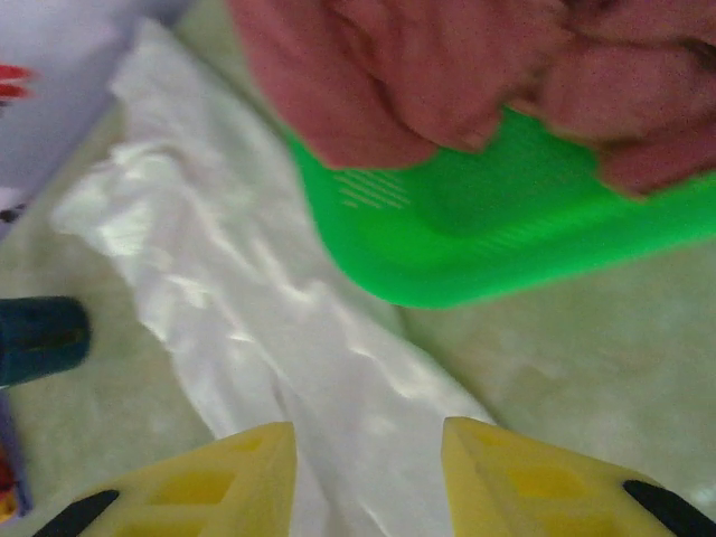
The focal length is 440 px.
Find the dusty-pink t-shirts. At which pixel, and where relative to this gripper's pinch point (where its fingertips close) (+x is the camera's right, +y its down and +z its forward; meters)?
[446, 67], offset (0.052, -0.162, 0.177)

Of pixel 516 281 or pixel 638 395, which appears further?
pixel 638 395

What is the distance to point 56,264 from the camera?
49.8cm

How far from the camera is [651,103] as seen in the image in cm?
20.5

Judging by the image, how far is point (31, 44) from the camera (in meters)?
0.380

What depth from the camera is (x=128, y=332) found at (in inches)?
17.65

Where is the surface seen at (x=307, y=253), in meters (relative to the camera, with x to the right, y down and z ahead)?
(-0.043, -0.013, 0.350)

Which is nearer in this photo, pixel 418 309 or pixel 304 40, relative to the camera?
pixel 304 40

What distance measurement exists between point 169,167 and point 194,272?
96mm

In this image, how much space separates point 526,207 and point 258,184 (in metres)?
0.215

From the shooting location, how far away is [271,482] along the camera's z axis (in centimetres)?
7.3

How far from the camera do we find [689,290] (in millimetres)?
242

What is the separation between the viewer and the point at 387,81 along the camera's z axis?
0.284 m

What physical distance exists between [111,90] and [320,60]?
286mm

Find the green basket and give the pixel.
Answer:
(470, 246)

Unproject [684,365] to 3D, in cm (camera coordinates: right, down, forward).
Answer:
(18.3, 5.5, 24.5)

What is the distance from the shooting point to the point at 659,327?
0.249 m

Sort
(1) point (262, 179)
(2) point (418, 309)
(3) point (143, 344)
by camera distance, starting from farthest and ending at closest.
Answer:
(3) point (143, 344)
(1) point (262, 179)
(2) point (418, 309)

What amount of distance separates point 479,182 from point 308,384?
0.204 meters
